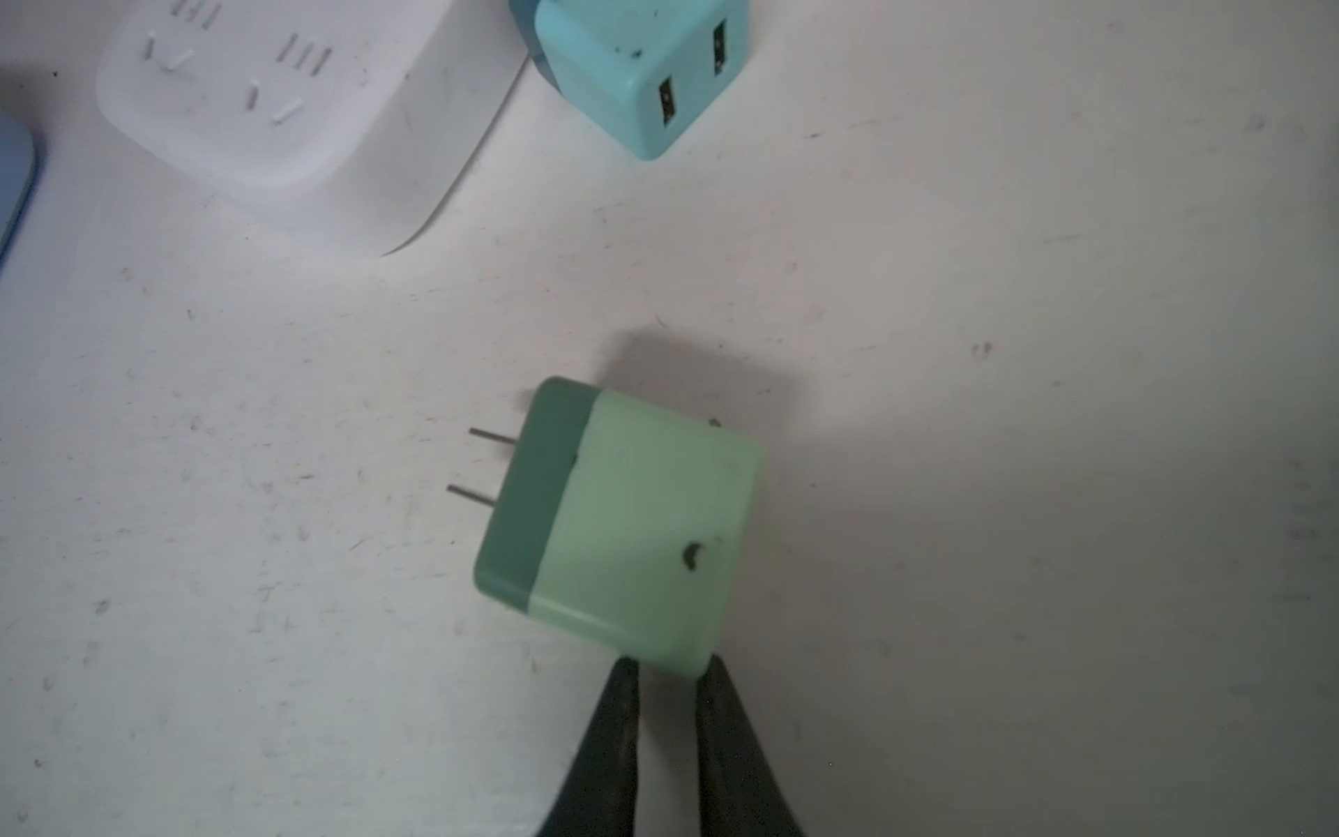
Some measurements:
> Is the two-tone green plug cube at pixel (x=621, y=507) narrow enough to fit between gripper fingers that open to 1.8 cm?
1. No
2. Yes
1. No
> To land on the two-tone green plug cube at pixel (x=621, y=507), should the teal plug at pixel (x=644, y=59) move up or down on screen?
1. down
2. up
1. down
